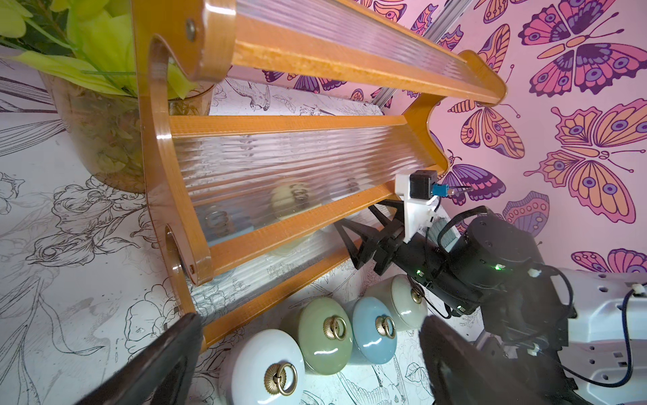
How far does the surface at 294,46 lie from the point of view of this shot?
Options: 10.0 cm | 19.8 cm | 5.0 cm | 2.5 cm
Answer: 10.0 cm
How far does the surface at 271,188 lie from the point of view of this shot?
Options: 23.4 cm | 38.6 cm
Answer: 23.4 cm
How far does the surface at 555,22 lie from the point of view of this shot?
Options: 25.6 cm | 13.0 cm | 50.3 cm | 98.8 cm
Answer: 50.3 cm
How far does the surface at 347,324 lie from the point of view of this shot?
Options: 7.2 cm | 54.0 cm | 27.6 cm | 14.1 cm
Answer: 27.6 cm
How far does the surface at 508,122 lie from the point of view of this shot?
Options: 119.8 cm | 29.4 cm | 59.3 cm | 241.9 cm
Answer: 59.3 cm
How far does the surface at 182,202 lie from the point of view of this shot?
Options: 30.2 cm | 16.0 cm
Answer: 16.0 cm
